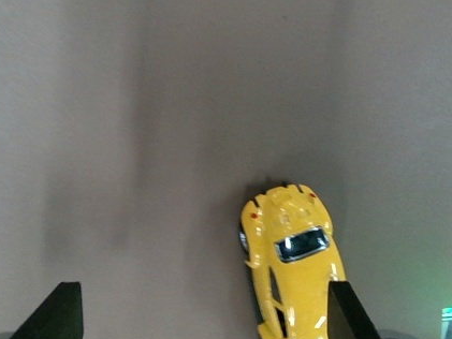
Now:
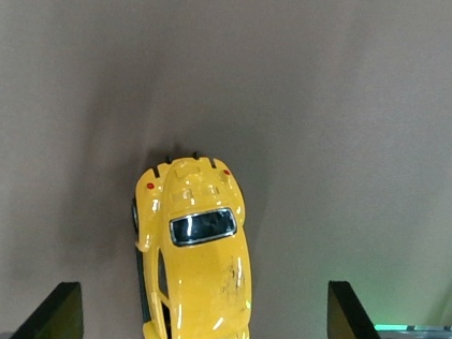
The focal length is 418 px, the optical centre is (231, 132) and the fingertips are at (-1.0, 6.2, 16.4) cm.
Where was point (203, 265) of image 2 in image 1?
[306, 275]
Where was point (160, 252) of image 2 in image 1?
[270, 268]
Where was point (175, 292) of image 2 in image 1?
[286, 299]
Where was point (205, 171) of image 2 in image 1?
[295, 197]
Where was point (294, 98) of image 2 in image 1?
[360, 121]
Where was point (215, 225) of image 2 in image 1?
[311, 242]
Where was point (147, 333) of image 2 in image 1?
[263, 332]
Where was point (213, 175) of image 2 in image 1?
[302, 199]
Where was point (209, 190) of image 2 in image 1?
[302, 213]
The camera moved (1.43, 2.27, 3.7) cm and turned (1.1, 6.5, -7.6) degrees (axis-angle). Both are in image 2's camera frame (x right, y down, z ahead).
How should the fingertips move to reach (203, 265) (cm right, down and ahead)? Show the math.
Same point in image 1: (306, 275)
Lens distortion: small
Corrected for the turn = (306, 275) rotated by (-1.1, -6.5, 7.6) degrees = (238, 288)
Disparity in x = 238 - 203 = 35 px
Pixels from centre = 238 - 231 = 7 px
Depth = (focal length * move right - pixels from centre * move ahead) / disparity = (418 * 1.43 - 7 * 3.7) / 35 = (597.74 - 25.9) / 35 = 571.84 / 35 = 16.3 cm
Right of the camera = (x - centre x) * depth / focal length = (203 - 231) * 16.3 / 418 = -1.1 cm
Down from the camera = (y - centre y) * depth / focal length = (265 - 132) * 16.3 / 418 = 5.2 cm
From the fingertips = (right, down, depth) - fingertips = (-1.1, 5.2, 16.3) - (-1.0, 6.2, 16.4) = (-0.1, -1.0, -0.1) cm
Between the fingers? maybe
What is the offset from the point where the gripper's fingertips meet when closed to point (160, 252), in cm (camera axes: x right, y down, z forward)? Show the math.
Same point in image 1: (270, 268)
Lens distortion: small
Corrected for the turn = (270, 268) rotated by (-1.1, -6.5, 7.6) degrees = (204, 278)
Disparity in x = 204 - 160 = 44 px
Pixels from centre = 204 - 231 = -27 px
Depth = (focal length * move right - pixels from centre * move ahead) / disparity = (418 * 1.43 - (-27) * 3.7) / 44 = (597.74 - (-99.9)) / 44 = 697.64 / 44 = 15.9 cm
Right of the camera = (x - centre x) * depth / focal length = (160 - 231) * 15.9 / 418 = -2.7 cm
Down from the camera = (y - centre y) * depth / focal length = (252 - 132) * 15.9 / 418 = 4.6 cm
From the fingertips = (right, down, depth) - fingertips = (-2.7, 4.6, 15.9) - (-1.0, 6.2, 16.4) = (-1.7, -1.6, -0.5) cm
Between the fingers? maybe
